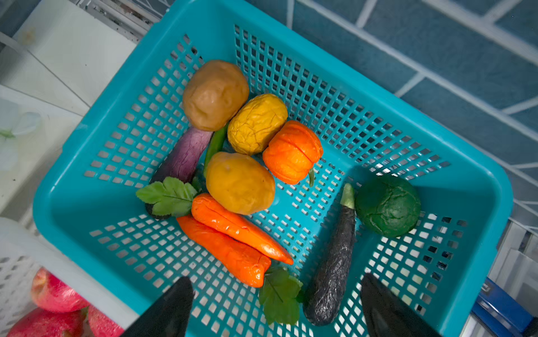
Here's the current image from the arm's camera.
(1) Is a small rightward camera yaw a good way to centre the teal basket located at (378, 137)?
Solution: Yes.
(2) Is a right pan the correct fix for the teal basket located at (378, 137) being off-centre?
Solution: Yes.
